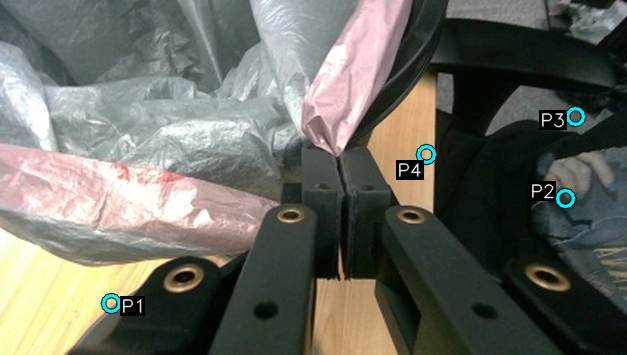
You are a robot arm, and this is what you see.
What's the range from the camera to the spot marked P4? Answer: approx. 16.0 inches
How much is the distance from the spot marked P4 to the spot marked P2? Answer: approx. 5.9 inches
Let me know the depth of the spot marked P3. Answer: approx. 45.8 inches
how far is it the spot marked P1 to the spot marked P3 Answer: approx. 58.3 inches
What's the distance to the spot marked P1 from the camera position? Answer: approx. 13.1 inches
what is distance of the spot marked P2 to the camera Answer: approx. 13.0 inches
